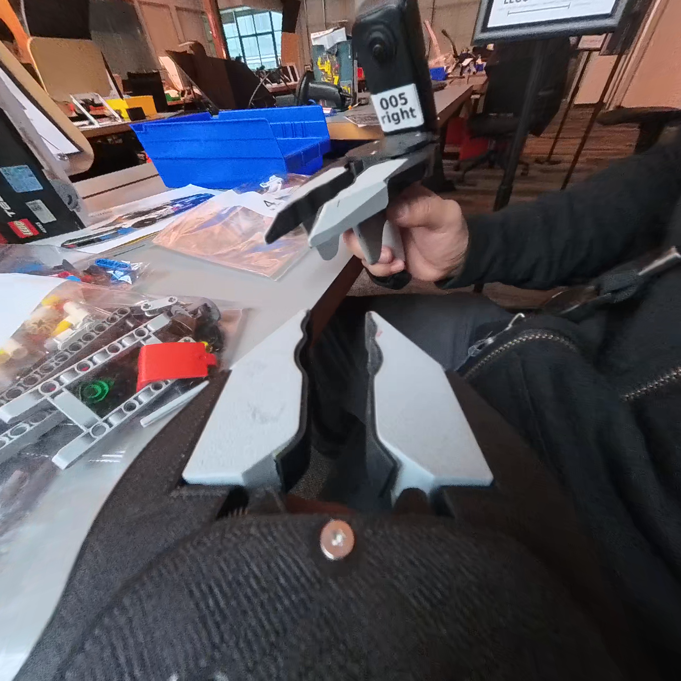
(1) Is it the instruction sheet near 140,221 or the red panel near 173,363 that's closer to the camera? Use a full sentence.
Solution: Looking at the instruction sheet near 140,221 and the red panel near 173,363, what sits nearer the lens is the red panel.
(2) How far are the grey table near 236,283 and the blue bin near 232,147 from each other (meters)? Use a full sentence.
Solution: The segment joining the grey table near 236,283 and the blue bin near 232,147 has a length of 0.338 m.
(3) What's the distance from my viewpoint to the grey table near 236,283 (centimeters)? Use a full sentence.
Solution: The grey table near 236,283 is at a depth of 26.9 cm.
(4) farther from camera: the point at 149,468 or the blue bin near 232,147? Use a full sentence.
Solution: Comparing the point at 149,468 with the blue bin near 232,147, the object at greater depth is the blue bin near 232,147.
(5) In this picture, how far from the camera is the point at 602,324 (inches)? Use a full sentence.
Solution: The point at 602,324 sits 7.4 in from the camera.
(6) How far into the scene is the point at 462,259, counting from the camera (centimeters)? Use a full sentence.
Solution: In camera coordinates, the point at 462,259 has a depth of 27.9 cm.
